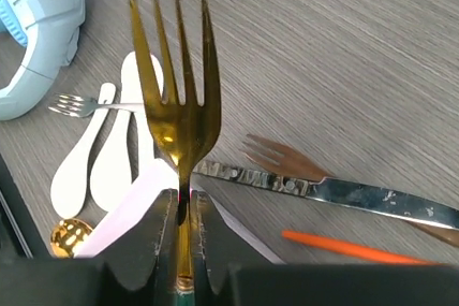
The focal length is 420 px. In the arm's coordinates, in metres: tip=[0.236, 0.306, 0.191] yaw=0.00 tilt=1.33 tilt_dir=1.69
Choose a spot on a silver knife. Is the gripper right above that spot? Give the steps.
Silver knife: pixel (379, 200)
Going straight down, the gripper lands at: (290, 272)
Offset right in the picture ≈ 0.065 m
Offset up in the picture ≈ 0.041 m
Picture right, in the arm's axes = (cos(yaw), sin(yaw)) = (cos(0.00), sin(0.00)) = (1.000, 0.000)
Picture up, in the arm's axes = (-sin(yaw), cos(yaw)) = (0.000, 1.000)
Move = offset right × picture right + offset up × picture up = 0.065 × (1.000, 0.000) + 0.041 × (0.000, 1.000) = (0.065, 0.041) m
Target = tip + move = (0.236, 0.306) + (0.065, 0.041) = (0.301, 0.347) m
Distance to move = √(0.065² + 0.041²) = 0.077 m
Lined up (within 0.02 m)? 0.077 ≥ 0.02, so no
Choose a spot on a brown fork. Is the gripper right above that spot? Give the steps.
Brown fork: pixel (277, 157)
Going straight down, the gripper lands at: (290, 272)
Offset right in the picture ≈ -0.001 m
Offset up in the picture ≈ 0.085 m
Picture right, in the arm's axes = (cos(yaw), sin(yaw)) = (cos(0.00), sin(0.00)) = (1.000, 0.000)
Picture up, in the arm's axes = (-sin(yaw), cos(yaw)) = (0.000, 1.000)
Move = offset right × picture right + offset up × picture up = -0.001 × (1.000, 0.000) + 0.085 × (0.000, 1.000) = (-0.001, 0.085) m
Target = tip + move = (0.236, 0.306) + (-0.001, 0.085) = (0.235, 0.391) m
Distance to move = √((-0.001)² + 0.085²) = 0.085 m
Lined up (within 0.02 m)? 0.085 ≥ 0.02, so no
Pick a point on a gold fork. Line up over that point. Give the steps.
Gold fork: pixel (186, 129)
Going straight down, the gripper lands at: (290, 272)
Offset right in the picture ≈ 0.011 m (measured parallel to the ground, though from here the point appears left of the landing spot)
Offset up in the picture ≈ 0.017 m
Picture right, in the arm's axes = (cos(yaw), sin(yaw)) = (cos(0.00), sin(0.00)) = (1.000, 0.000)
Picture up, in the arm's axes = (-sin(yaw), cos(yaw)) = (0.000, 1.000)
Move = offset right × picture right + offset up × picture up = 0.011 × (1.000, 0.000) + 0.017 × (0.000, 1.000) = (0.011, 0.017) m
Target = tip + move = (0.236, 0.306) + (0.011, 0.017) = (0.247, 0.323) m
Distance to move = √(0.011² + 0.017²) = 0.02025 m
Lined up before the move (within 0.02 m)? 0.02025 ≥ 0.02, so no
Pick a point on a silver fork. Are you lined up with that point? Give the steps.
Silver fork: pixel (72, 105)
Going straight down, the gripper lands at: (290, 272)
Offset right in the picture ≈ -0.211 m
Offset up in the picture ≈ 0.181 m
Picture right, in the arm's axes = (cos(yaw), sin(yaw)) = (cos(0.00), sin(0.00)) = (1.000, 0.000)
Picture up, in the arm's axes = (-sin(yaw), cos(yaw)) = (0.000, 1.000)
Move = offset right × picture right + offset up × picture up = -0.211 × (1.000, 0.000) + 0.181 × (0.000, 1.000) = (-0.211, 0.181) m
Target = tip + move = (0.236, 0.306) + (-0.211, 0.181) = (0.025, 0.487) m
Distance to move = √((-0.211)² + 0.181²) = 0.278 m
Lined up (within 0.02 m)? 0.278 ≥ 0.02, so no
